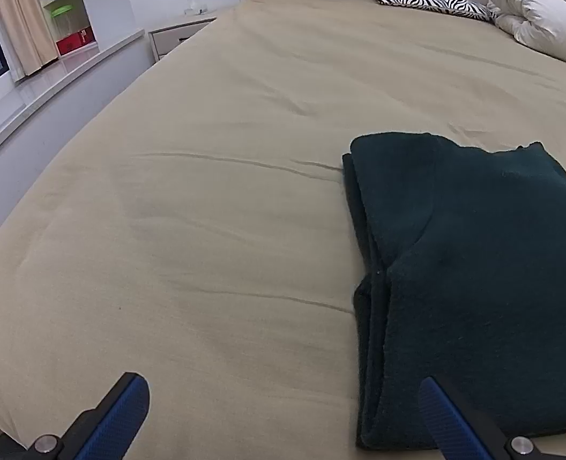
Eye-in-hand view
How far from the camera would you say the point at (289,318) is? 18.6 centimeters
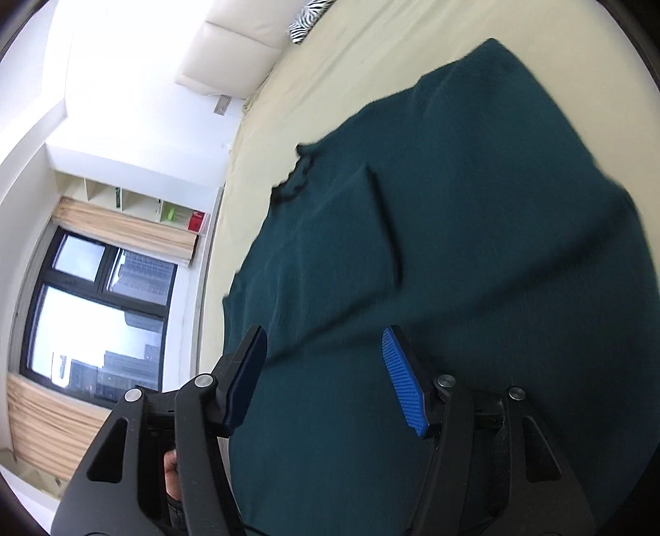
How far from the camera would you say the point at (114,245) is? 205.2 centimeters
